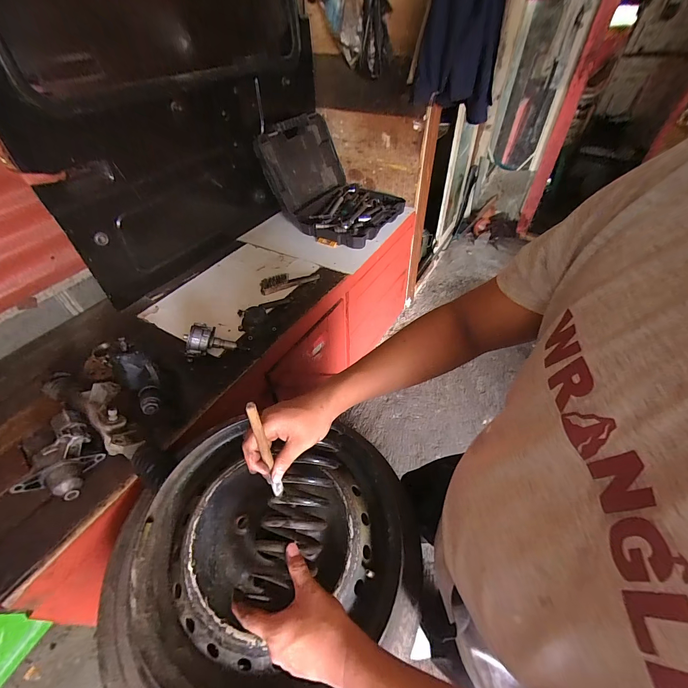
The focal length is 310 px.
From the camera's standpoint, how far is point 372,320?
5.294ft

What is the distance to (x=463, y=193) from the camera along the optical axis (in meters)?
2.30

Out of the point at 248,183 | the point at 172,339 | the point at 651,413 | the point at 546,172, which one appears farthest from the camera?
the point at 546,172

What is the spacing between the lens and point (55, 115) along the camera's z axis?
0.74m

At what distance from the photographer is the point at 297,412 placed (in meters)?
0.39

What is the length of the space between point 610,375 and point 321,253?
117.0 cm

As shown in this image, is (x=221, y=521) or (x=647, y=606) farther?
(x=221, y=521)

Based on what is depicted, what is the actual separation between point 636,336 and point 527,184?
2.56 m

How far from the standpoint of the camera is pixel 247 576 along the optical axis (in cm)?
45.5

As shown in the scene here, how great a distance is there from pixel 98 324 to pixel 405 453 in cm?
122.8

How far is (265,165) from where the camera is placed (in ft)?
4.14

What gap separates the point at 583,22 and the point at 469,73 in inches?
44.11

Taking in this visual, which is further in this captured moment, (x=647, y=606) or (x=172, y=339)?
(x=172, y=339)

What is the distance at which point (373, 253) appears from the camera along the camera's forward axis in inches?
49.29

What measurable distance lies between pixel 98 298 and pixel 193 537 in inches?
37.36

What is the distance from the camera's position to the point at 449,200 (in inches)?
83.81

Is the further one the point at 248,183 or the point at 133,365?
the point at 248,183

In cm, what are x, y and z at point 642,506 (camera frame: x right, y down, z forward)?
(16.3, 8.8, 17.1)

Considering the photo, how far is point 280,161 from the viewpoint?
1312 mm

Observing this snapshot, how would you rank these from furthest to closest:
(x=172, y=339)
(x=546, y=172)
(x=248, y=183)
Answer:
(x=546, y=172) → (x=248, y=183) → (x=172, y=339)

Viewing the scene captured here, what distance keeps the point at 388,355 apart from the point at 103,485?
68.6 centimetres

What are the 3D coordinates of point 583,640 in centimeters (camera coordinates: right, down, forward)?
(14.7, 18.2, 19.3)

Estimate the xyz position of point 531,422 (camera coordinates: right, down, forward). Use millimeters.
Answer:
(155, 65, 260)
